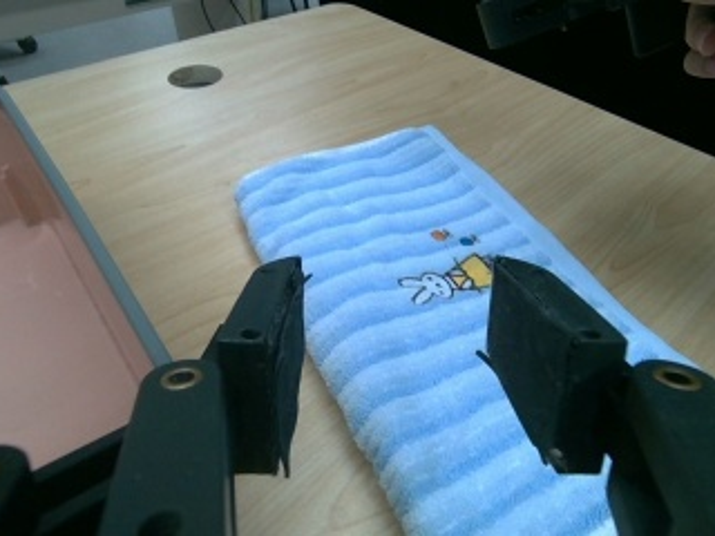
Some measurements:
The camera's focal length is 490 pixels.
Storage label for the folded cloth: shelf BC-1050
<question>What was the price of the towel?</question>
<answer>Can't tell from the photo</answer>
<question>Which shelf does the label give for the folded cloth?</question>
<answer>Shelf BC-1050</answer>
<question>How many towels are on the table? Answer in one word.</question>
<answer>One</answer>
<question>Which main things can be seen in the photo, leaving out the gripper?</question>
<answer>A folded towel, a pink tray and a wooden table</answer>
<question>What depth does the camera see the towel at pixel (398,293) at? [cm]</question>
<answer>24.5</answer>
